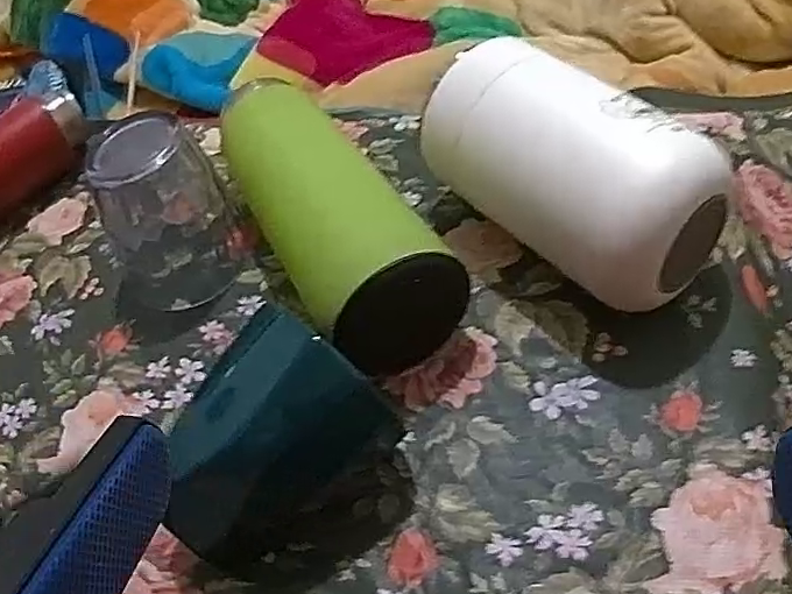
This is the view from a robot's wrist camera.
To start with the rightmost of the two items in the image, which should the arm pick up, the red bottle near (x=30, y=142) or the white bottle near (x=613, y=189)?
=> the white bottle
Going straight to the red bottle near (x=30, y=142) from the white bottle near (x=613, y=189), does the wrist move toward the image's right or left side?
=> left
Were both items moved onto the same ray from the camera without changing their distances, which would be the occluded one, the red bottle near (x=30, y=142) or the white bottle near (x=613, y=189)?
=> the red bottle
